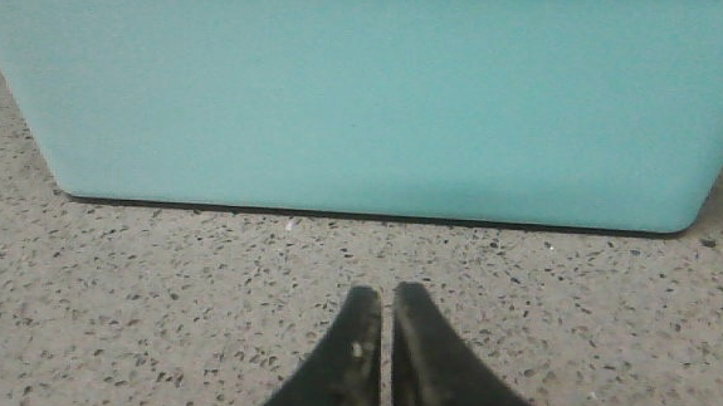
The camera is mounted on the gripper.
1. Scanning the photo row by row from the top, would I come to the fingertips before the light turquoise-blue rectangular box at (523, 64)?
No.
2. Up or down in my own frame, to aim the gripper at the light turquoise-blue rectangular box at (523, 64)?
It's up in the gripper's frame.
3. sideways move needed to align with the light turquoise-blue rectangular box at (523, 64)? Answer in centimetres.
It comes to 3.8 centimetres to the right.
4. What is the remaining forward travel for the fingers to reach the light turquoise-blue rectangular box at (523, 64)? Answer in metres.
Around 0.070 metres to go.
